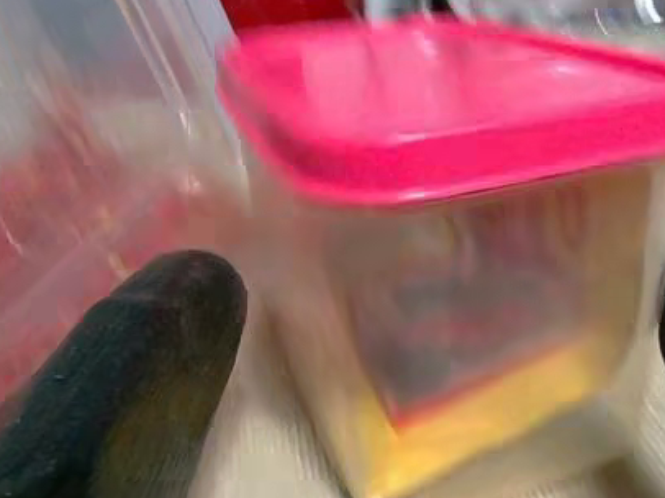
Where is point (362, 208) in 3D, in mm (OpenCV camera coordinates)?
(4, -5, 77)

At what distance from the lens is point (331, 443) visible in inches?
4.90

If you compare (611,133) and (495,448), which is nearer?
(611,133)

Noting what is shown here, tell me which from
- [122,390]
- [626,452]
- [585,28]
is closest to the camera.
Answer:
[122,390]

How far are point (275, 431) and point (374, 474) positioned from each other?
0.03 metres

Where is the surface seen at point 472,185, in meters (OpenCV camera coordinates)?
(0.017, -0.008, 0.077)

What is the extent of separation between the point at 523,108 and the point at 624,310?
4.5 cm

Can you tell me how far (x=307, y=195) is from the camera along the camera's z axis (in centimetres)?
7.7

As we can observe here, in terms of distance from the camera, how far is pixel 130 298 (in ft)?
0.26

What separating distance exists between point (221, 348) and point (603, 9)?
10.9 cm

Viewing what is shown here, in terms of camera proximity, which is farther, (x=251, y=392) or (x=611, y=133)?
(x=251, y=392)

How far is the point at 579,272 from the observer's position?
0.10 metres

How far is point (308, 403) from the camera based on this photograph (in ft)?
0.46

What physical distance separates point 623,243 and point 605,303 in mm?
12

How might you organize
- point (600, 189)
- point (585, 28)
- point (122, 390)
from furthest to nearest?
1. point (585, 28)
2. point (600, 189)
3. point (122, 390)

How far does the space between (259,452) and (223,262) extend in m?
0.05

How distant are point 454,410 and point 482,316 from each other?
0.02 m

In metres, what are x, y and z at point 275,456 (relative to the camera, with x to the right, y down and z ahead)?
(-0.011, 0.041, 0.133)

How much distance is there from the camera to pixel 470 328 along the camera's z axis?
0.340 ft

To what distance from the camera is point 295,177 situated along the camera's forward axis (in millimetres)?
77

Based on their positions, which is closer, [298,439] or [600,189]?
[600,189]

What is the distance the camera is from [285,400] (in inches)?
5.77

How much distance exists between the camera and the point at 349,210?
80mm
